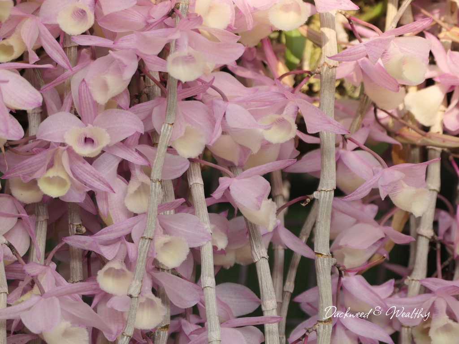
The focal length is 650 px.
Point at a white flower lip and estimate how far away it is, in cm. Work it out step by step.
Pixel: (87, 140)
Edges: (64, 139), (110, 140)
Size in pixels = √((110 − 64)² + (140 − 139)²) = 46 px
Physical size ≈ 2.1 cm
Depth = focal length × physical size ÷ size in pixels = 650 × 2.1 ÷ 46 = 29.7 cm
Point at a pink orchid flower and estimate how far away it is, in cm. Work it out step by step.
Pixel: (60, 174)
Edges: (16, 165), (111, 187)
Size in pixels = √((111 − 16)² + (187 − 165)²) = 98 px
Physical size ≈ 4.6 cm
Depth = focal length × physical size ÷ size in pixels = 650 × 4.6 ÷ 98 = 30.5 cm
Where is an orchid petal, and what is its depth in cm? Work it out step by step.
Pixel: (119, 124)
Edges: (93, 120), (143, 128)
Size in pixels = √((143 − 93)² + (128 − 120)²) = 51 px
Physical size ≈ 2.4 cm
Depth = focal length × physical size ÷ size in pixels = 650 × 2.4 ÷ 51 = 30.6 cm
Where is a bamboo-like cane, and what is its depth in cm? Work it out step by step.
Pixel: (74, 206)
Edges: (66, 33), (75, 281)
Size in pixels = √((75 − 66)² + (281 − 33)²) = 248 px
Physical size ≈ 12.6 cm
Depth = focal length × physical size ÷ size in pixels = 650 × 12.6 ÷ 248 = 33.0 cm
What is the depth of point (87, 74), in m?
0.31
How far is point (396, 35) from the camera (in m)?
0.34
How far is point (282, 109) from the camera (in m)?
0.33
